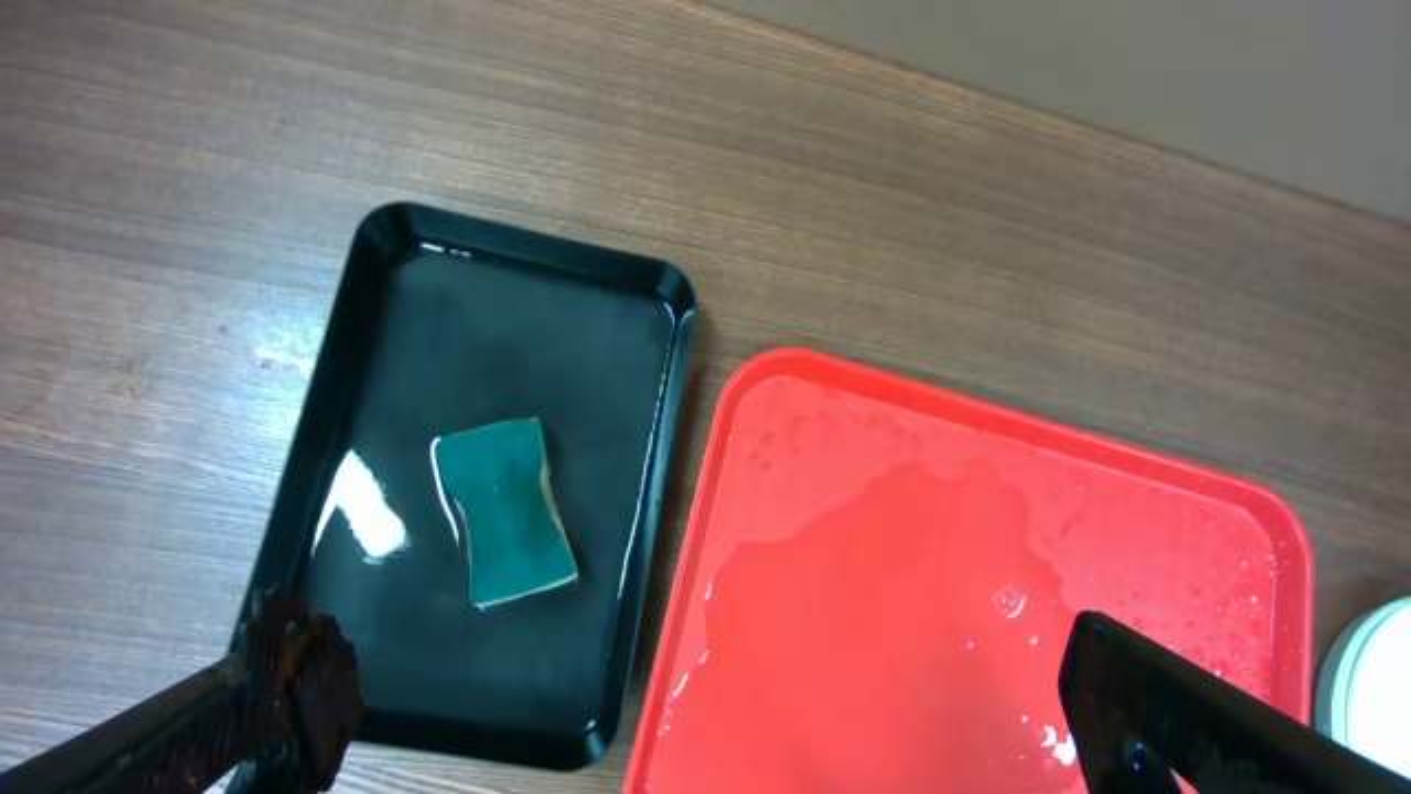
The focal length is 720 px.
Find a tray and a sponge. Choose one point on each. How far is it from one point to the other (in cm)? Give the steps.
Tray: at (501, 323), depth ≈ 41.5 cm
Sponge: at (488, 459), depth ≈ 36.7 cm
Difference across the image ≈ 7.6 cm
Depth difference = 41.5 - 36.7 = 4.8 cm
Straight-line distance = √(difference across the image² + depth difference²) = √(7.6² + 4.8²) = 9.0 cm
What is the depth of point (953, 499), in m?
0.44
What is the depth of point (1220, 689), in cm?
7.0
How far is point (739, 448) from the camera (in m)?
0.43
